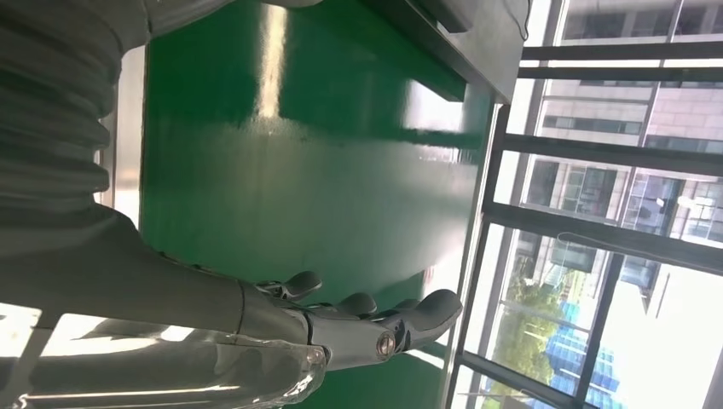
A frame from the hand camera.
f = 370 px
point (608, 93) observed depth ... 294.3 cm.
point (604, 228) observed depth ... 281.4 cm.
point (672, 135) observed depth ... 269.7 cm.
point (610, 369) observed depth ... 292.0 cm.
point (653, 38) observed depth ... 281.7 cm.
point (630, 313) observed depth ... 286.5 cm.
